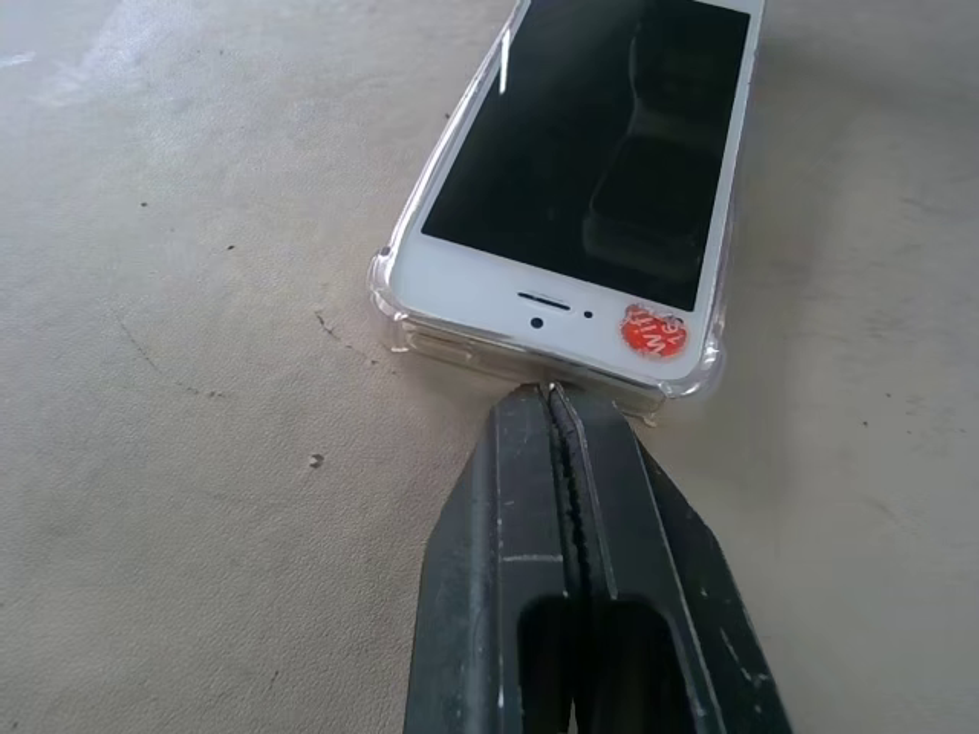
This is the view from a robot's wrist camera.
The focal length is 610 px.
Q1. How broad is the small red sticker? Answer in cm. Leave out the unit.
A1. 1.1

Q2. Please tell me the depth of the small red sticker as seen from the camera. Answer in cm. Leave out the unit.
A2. 10.2

